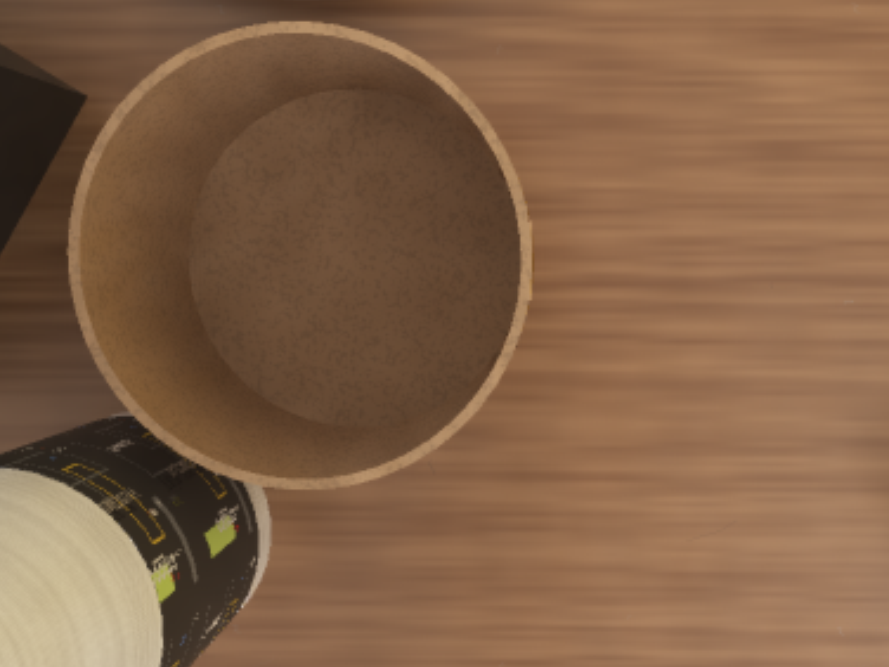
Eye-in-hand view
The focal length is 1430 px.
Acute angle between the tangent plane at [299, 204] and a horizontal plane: 0°
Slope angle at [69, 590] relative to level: 63°
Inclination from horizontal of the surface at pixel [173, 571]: 90°
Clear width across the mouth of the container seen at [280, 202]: 3.3 inches
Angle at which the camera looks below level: 85°
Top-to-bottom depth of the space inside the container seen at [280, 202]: 3.0 inches
